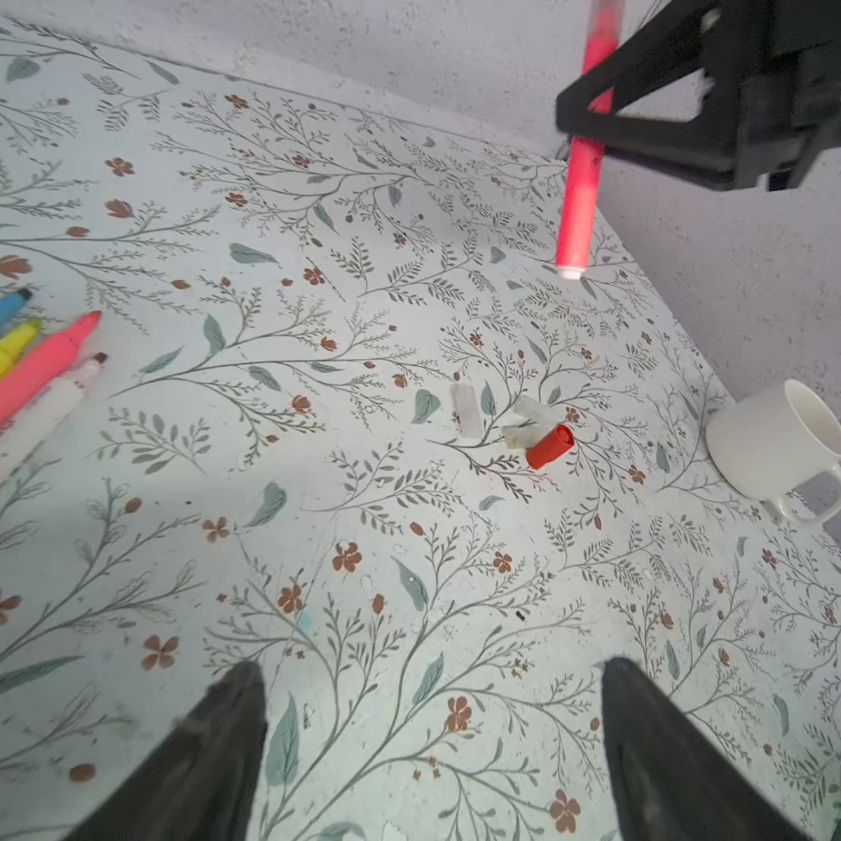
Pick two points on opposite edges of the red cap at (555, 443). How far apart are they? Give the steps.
Physical size ≈ 4.0 cm
Opposite edges: (530, 464), (571, 431)
Apparent size = √((571 - 530)² + (464 - 431)²) = 53 px
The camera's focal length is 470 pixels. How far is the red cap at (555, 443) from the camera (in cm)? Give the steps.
Depth = focal length · physical size / apparent size = 470 · 4.0 / 53 = 35.5 cm
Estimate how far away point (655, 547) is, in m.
0.385
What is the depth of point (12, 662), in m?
0.181
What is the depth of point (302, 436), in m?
0.285
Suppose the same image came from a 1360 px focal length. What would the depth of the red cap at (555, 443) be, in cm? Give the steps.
Depth = focal length · physical size / apparent size = 1360 · 4.0 / 53 = 102.6 cm
